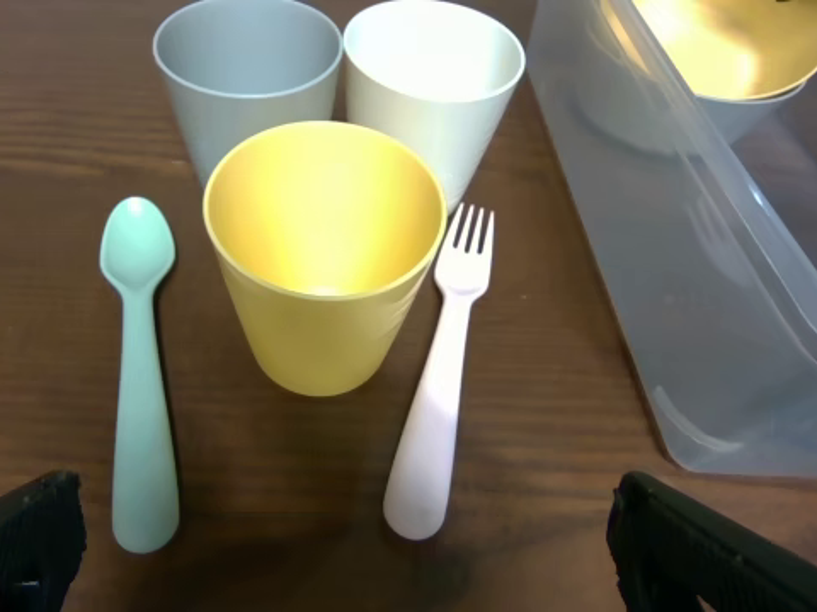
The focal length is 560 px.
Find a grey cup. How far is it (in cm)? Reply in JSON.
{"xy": [245, 51], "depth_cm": 25.1}
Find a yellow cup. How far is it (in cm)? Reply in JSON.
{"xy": [322, 198], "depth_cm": 20.8}
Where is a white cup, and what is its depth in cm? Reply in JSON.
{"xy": [434, 67], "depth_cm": 26.0}
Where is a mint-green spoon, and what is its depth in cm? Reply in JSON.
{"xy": [137, 243], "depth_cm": 24.9}
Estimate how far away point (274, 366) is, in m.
0.21
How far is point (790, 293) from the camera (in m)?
0.15
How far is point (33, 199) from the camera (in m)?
0.28
